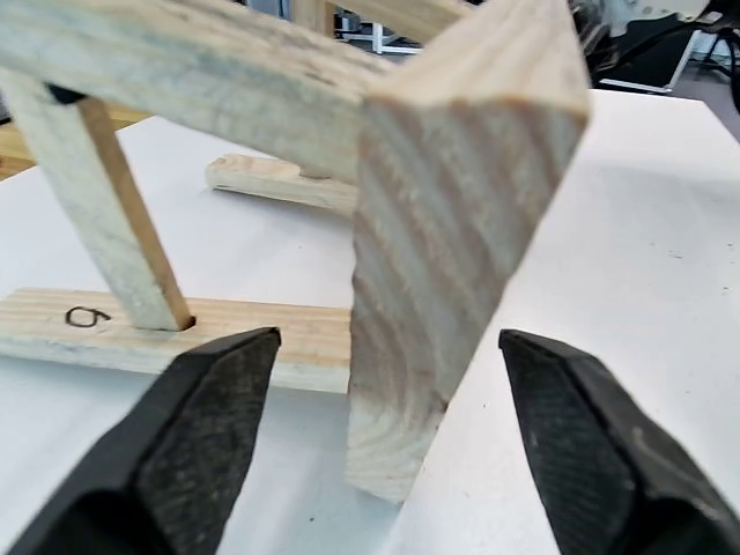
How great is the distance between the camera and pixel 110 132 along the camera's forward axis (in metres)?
0.099

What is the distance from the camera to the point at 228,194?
0.996 feet

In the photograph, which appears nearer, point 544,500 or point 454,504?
point 544,500

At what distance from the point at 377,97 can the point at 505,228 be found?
30 millimetres

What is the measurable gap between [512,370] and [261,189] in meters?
0.266

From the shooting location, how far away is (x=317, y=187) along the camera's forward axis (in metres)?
0.278

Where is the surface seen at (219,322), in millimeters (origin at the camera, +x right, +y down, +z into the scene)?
(-66, 8, 144)

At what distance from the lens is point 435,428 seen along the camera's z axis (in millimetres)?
89

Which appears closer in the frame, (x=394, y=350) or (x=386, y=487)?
(x=394, y=350)

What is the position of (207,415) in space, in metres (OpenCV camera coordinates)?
(-0.032, 0.021, 0.064)

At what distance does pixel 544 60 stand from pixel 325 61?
0.136 ft

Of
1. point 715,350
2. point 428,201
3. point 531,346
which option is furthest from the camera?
point 715,350

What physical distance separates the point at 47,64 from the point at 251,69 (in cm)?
5.5

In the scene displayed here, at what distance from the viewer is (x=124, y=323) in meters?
0.146

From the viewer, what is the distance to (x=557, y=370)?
6.9 cm

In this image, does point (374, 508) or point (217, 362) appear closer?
point (217, 362)

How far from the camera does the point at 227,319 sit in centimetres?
14.5

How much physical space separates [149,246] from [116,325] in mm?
48

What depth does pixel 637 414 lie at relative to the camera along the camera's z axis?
0.059 meters

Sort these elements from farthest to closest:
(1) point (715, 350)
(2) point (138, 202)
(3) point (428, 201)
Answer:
(1) point (715, 350)
(2) point (138, 202)
(3) point (428, 201)

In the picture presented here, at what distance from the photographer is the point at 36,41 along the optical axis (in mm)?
77

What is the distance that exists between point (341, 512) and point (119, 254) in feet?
0.395

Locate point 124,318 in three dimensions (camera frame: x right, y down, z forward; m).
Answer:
(-0.108, 0.007, 0.149)
